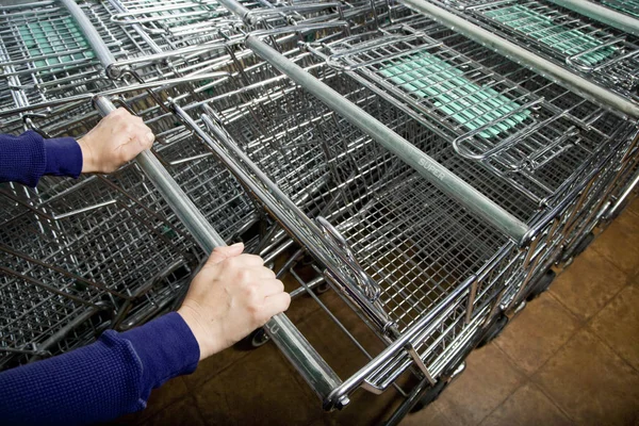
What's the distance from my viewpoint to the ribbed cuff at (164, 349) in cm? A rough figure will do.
The camera is 54 cm from the ribbed cuff at (164, 349).
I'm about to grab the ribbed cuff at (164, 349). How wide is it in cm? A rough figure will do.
About 8 cm, judging by the image.
